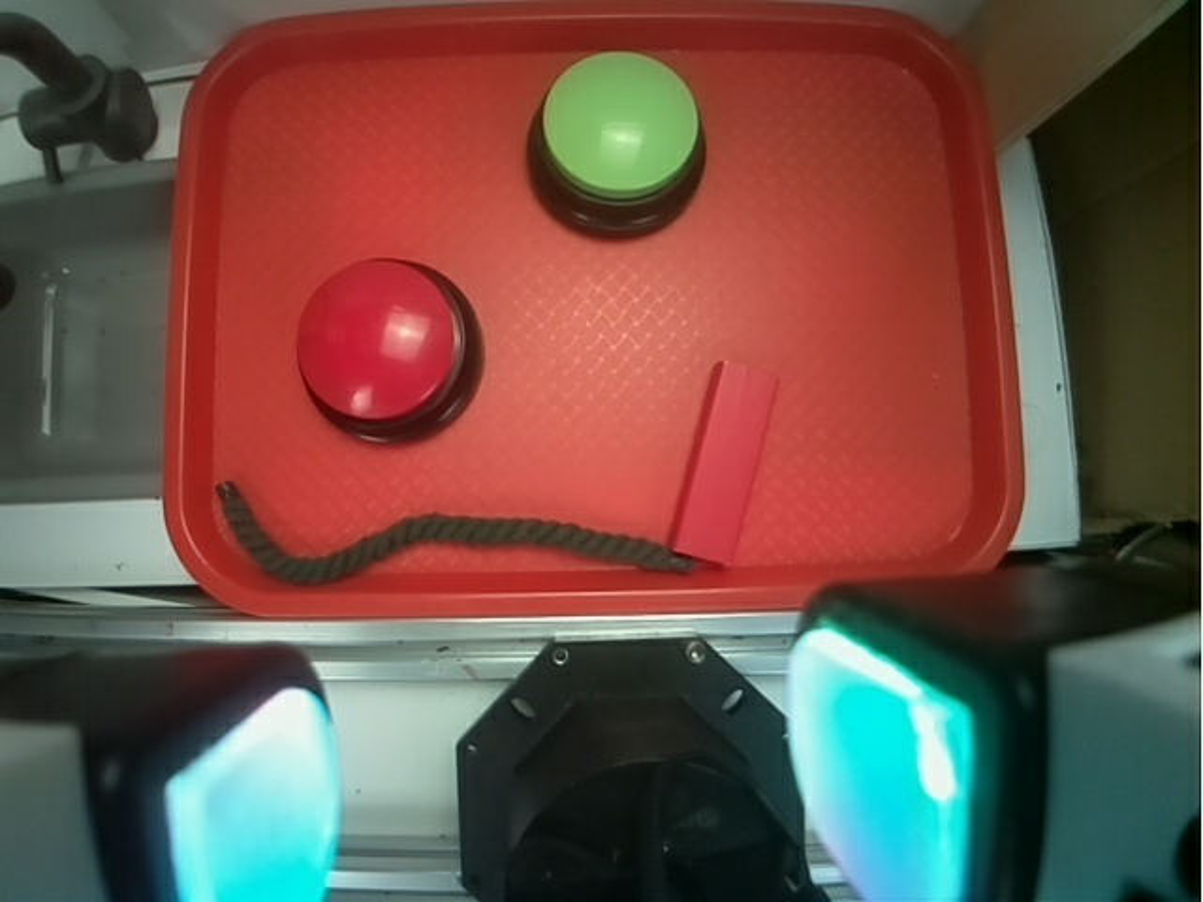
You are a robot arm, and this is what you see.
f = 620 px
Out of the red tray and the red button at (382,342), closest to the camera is the red button.
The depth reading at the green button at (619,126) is 27.9 cm.
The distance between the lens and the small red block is 29.2 cm.
